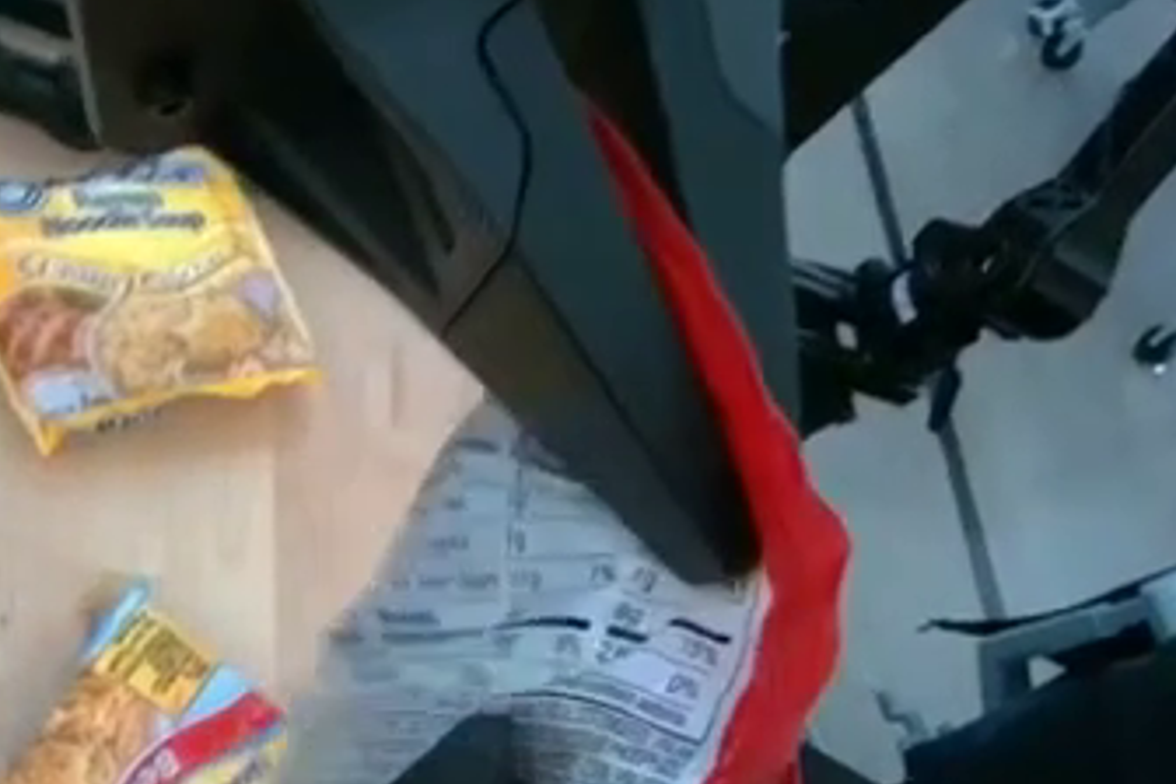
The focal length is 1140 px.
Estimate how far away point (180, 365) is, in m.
0.443
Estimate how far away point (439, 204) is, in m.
0.098
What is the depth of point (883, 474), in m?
2.293
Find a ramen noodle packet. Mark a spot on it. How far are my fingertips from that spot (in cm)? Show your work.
Where the fingertips would meet: pixel (597, 749), depth ~ 11.0 cm
Ramen noodle packet: pixel (138, 316), depth ~ 43.5 cm
Ahead = object depth - fingertip depth = 43.5 - 11.0 = 32.5 cm
Right of the fingertips ~ -14.6 cm
Down from the fingertips ~ -10.9 cm
Distance = sqrt(ahead**2 + right**2 + down**2) = sqrt(32.5**2 + (-14.6)**2 + (-10.9)**2) = 37.3 cm
